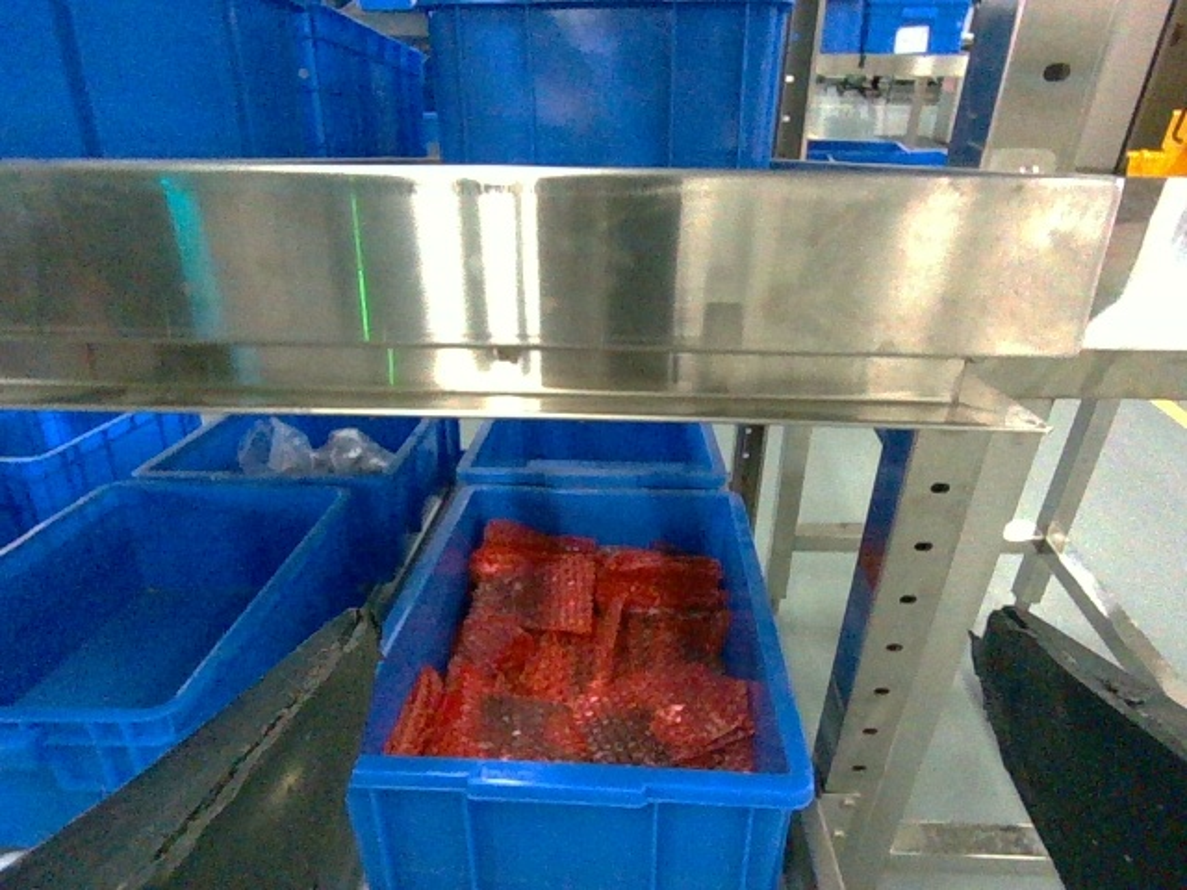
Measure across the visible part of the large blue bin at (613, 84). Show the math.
True size ≈ 32.7 cm
Edge pixels: (436, 84), (779, 84)
Apparent size = 779 - 436 = 343 px
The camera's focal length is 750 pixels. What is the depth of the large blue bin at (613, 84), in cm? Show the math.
Distance from the camera = focal length * true size / apparent size = 750 * 32.7 / 343 = 71.5 cm
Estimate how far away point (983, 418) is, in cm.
32.1
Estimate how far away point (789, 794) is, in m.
0.499
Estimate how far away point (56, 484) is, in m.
1.062
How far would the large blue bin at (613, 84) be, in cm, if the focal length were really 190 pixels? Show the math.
Distance from the camera = focal length * true size / apparent size = 190 * 32.7 / 343 = 18.1 cm
